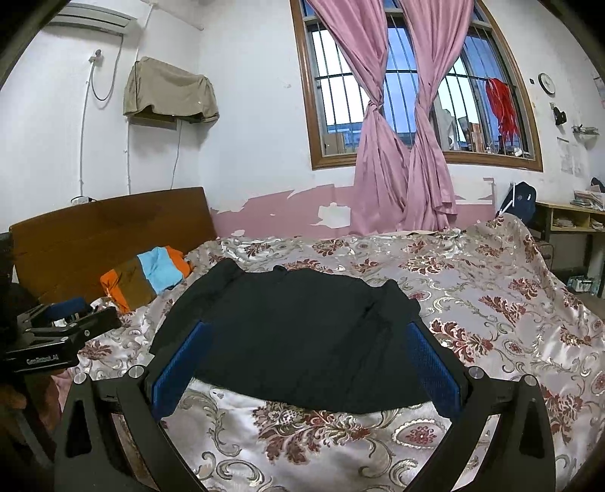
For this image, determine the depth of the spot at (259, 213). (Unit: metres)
1.667 m.
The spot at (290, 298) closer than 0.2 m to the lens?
No.
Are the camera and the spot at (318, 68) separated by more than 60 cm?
Yes.
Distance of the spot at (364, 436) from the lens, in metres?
0.247 m.
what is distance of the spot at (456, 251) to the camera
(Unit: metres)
0.948 m.
